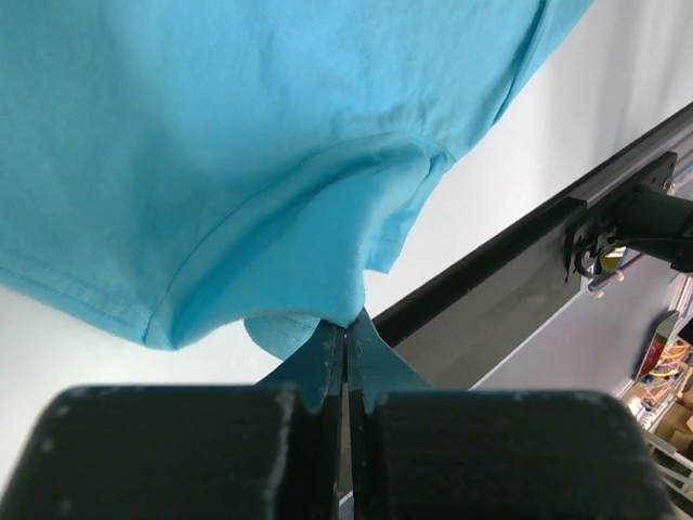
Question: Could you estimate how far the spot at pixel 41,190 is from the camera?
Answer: 0.147 m.

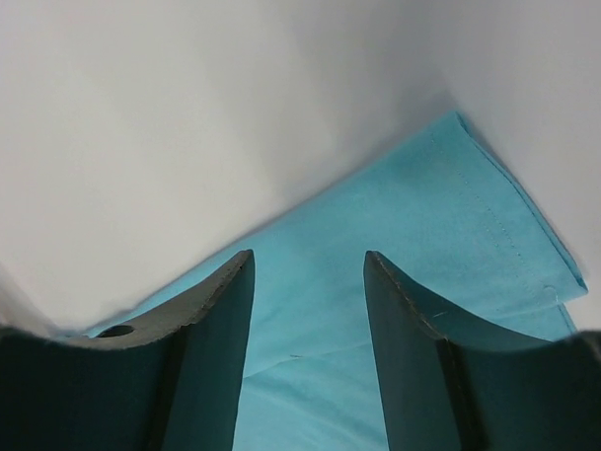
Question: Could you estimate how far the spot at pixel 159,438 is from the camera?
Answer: 0.066 m.

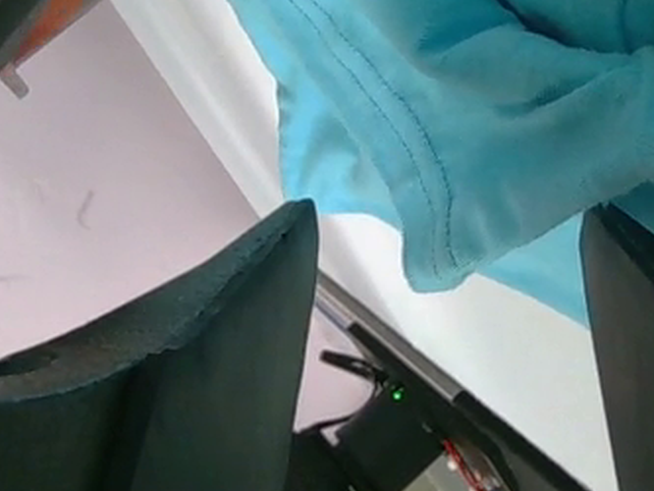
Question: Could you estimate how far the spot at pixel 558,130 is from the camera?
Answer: 0.117 m.

